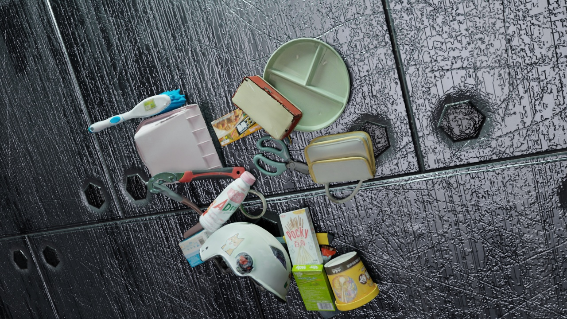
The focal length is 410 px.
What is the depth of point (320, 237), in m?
1.126
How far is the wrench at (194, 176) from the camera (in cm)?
114.2
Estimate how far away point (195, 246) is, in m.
1.222
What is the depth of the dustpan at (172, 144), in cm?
120.8
